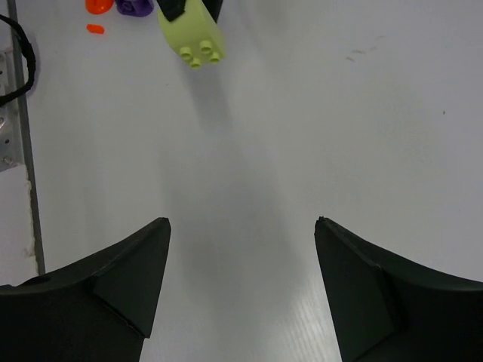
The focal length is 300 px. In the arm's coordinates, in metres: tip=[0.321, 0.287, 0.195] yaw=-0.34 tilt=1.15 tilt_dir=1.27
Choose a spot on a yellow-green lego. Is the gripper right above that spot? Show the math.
Yellow-green lego: at (193, 35)
Where the gripper would land: (261, 254)
Error right in the image: about -0.033 m
Error up in the image: about 0.133 m
Image right, in the arm's axes = (cos(yaw), sin(yaw)) = (cos(-0.34), sin(-0.34)) = (0.943, -0.333)
Image up, in the arm's axes = (-sin(yaw), cos(yaw)) = (0.333, 0.943)
Move = error right * image right + error up * image up = -0.033 * (0.943, -0.333) + 0.133 * (0.333, 0.943) = (0.013, 0.136) m
Target = tip + move = (0.321, 0.287) + (0.013, 0.136) = (0.334, 0.423) m
Length of the move = sqrt(0.013^2 + 0.136^2) = 0.137 m
Lined up (within 0.02 m)? 0.137 >= 0.02, so no
